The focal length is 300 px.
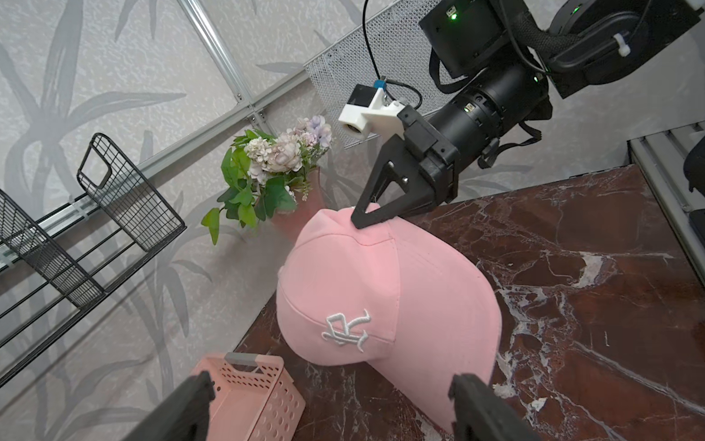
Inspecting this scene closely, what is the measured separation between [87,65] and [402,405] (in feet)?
2.509

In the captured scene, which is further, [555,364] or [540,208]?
[540,208]

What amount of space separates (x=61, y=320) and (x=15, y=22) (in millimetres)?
470

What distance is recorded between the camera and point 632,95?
1.767ft

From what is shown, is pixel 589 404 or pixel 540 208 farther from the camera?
pixel 540 208

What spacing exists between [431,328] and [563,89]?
20.2 centimetres

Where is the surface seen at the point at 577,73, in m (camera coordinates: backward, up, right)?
(-0.240, 0.103, 0.167)

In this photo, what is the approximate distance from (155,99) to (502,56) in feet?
2.213

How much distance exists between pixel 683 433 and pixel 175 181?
0.791 m

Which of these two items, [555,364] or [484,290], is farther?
[555,364]

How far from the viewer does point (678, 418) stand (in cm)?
27.5

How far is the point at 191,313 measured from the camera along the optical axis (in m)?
0.617

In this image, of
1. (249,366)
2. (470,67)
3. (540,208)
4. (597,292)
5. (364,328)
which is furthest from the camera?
(540,208)

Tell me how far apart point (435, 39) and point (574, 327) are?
0.334 meters

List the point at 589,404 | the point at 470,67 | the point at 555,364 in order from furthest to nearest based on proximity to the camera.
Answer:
the point at 555,364, the point at 589,404, the point at 470,67

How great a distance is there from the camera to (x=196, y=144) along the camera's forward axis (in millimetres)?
651

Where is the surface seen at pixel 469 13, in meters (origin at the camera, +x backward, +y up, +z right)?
(-0.248, 0.154, 0.092)

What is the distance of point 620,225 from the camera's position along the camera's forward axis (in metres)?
0.447

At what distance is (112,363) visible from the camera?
493 mm

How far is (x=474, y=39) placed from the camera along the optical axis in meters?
0.255

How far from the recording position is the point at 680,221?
409 mm

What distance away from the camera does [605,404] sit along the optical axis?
0.302m

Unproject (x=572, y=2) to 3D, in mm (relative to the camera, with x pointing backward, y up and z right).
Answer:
(-253, 162, 173)
